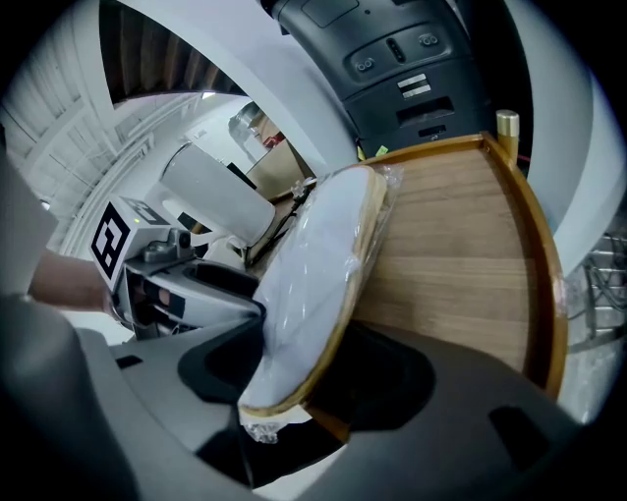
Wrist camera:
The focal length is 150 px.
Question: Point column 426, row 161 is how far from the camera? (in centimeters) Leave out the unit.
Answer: 14.3

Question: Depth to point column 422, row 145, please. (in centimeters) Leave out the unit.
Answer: 14.4

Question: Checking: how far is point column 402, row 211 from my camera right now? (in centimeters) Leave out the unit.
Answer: 13.5

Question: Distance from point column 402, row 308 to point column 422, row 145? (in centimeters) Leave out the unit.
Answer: 19.7

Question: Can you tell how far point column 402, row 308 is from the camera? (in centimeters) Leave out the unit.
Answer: 9.3

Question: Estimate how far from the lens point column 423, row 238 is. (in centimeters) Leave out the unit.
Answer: 10.9

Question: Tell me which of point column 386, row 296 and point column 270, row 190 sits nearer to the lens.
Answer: point column 386, row 296

